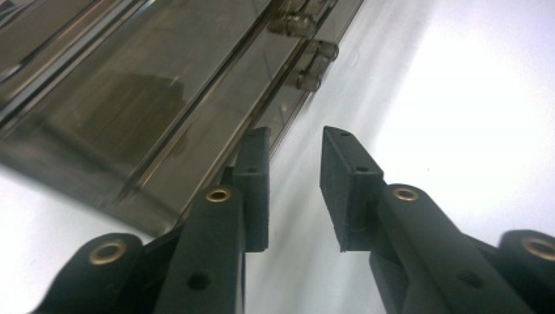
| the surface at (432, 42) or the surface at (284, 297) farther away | the surface at (432, 42) |
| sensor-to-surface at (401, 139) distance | 0.151 m |
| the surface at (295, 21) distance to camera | 0.129 m |
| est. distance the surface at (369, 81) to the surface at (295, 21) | 0.068 m |
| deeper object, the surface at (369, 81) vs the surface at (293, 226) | the surface at (369, 81) |
